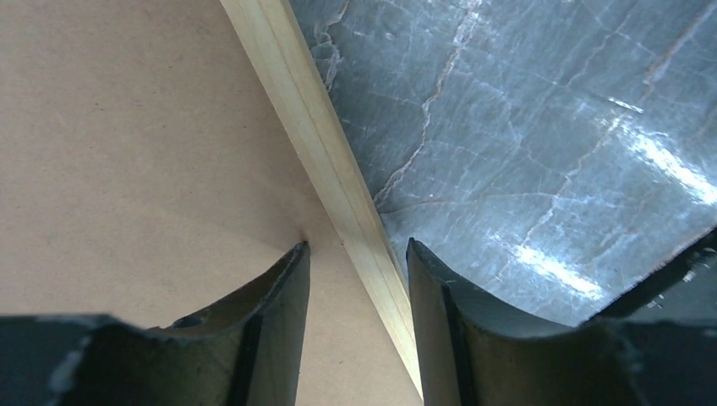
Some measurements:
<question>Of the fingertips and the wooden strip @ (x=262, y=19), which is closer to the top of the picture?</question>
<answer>The wooden strip @ (x=262, y=19) is closer to the top edge than the fingertips.</answer>
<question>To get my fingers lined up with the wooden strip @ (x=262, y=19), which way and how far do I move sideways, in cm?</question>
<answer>Maybe 2.7 cm to the left.</answer>
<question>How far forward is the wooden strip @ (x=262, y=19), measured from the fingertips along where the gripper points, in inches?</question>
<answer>Still 1.0 in.</answer>
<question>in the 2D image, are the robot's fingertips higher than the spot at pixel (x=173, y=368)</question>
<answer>Yes.</answer>
